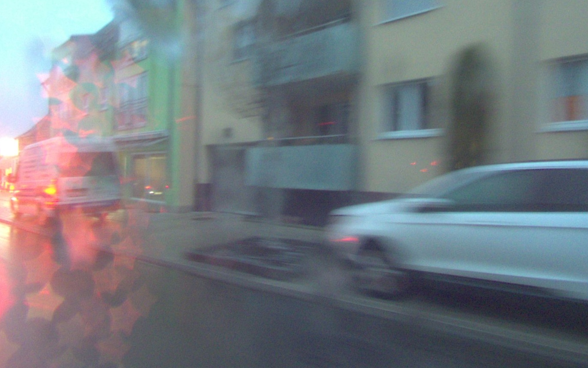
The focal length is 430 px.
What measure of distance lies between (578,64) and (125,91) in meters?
16.8

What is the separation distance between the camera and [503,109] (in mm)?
8748

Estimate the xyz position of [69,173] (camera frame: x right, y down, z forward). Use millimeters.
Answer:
(-6321, -283, 11462)

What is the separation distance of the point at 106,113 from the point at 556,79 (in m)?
17.9

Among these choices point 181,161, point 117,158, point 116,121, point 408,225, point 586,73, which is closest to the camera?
point 408,225

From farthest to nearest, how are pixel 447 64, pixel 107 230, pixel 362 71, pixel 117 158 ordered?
pixel 117 158
pixel 107 230
pixel 362 71
pixel 447 64

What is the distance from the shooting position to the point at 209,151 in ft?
50.4

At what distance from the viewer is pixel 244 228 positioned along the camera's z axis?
1119cm

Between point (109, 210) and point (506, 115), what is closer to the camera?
point (506, 115)

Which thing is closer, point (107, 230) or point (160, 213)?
point (107, 230)

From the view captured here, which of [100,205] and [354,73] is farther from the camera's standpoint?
[100,205]

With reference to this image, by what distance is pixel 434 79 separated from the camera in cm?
982

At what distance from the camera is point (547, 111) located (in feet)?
27.4

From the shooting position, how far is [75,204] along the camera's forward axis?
456 inches

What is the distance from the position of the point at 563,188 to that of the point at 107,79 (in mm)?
19754

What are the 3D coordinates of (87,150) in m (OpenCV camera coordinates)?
(-6.02, -0.94, 11.86)

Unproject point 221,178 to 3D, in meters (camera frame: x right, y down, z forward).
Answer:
(-2.62, -0.21, 15.12)

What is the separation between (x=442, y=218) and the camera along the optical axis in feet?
16.2

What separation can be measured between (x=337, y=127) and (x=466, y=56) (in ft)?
17.5

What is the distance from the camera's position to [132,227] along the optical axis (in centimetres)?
1186

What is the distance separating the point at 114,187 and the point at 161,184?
3250 millimetres

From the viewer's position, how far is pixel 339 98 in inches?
516

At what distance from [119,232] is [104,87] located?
410 inches
